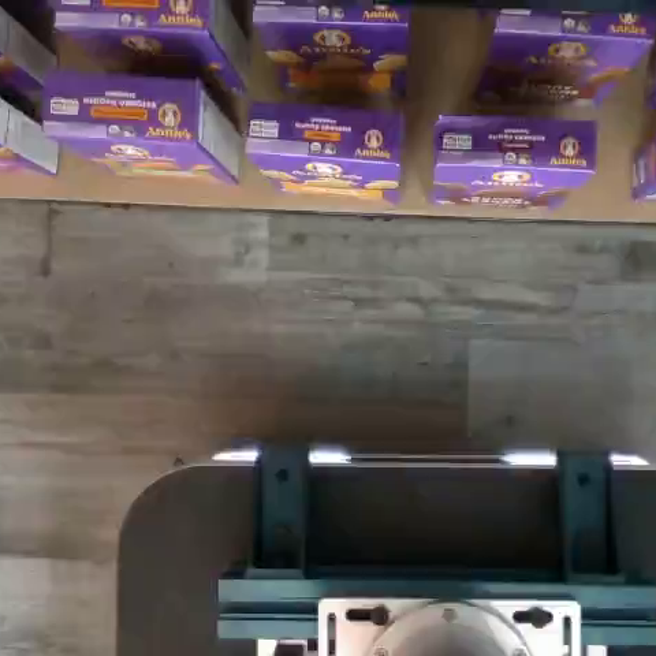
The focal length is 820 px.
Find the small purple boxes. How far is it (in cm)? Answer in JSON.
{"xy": [324, 153], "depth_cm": 72.7}
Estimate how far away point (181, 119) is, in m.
0.727
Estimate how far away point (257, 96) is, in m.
0.921
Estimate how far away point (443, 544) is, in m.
0.670
